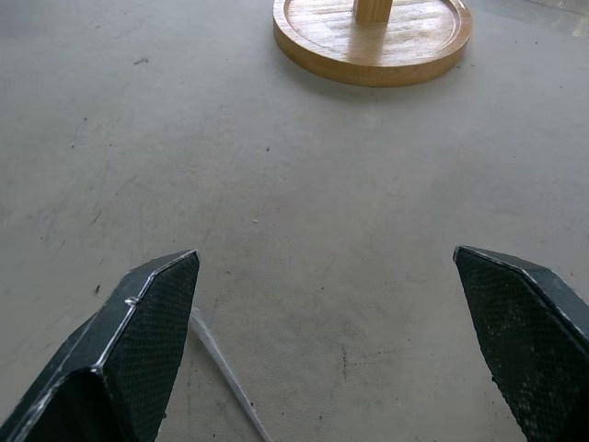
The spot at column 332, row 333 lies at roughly 0.125 m from the camera.
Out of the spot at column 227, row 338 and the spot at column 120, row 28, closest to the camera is the spot at column 227, row 338.
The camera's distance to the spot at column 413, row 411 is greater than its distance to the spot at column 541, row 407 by 0.044 m.
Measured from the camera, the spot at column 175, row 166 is 0.172 m away.
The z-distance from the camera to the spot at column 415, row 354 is 0.119 m.
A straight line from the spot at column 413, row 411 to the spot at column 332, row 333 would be 0.034 m long.
